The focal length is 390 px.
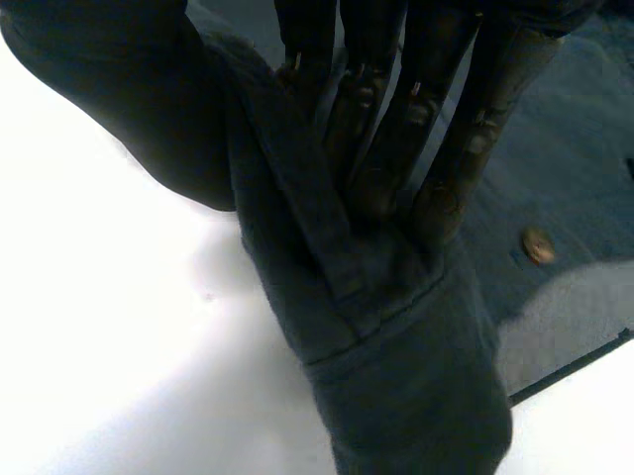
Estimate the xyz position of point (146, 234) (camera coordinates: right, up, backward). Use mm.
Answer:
(-63, 0, -145)

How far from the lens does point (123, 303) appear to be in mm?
131

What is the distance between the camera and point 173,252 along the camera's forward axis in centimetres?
14.4

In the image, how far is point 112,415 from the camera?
114mm

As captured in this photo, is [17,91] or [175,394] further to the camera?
[17,91]

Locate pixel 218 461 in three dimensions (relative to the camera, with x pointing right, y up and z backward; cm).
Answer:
(-2.8, -6.7, -11.4)

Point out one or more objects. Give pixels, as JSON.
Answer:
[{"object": "small button", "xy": [538, 245]}]

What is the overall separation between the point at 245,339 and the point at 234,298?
0.62 inches

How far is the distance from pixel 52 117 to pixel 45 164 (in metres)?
0.023

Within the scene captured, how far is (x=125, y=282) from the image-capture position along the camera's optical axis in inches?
5.32

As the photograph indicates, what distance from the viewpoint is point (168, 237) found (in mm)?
147

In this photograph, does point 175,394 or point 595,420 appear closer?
point 175,394

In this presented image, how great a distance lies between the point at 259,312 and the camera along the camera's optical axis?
14.1 cm

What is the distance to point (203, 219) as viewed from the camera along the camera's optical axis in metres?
0.153

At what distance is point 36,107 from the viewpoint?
6.28 inches

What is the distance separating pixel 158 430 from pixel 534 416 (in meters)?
0.136

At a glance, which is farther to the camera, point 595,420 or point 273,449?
point 595,420

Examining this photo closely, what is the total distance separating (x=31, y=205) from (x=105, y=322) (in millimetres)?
55
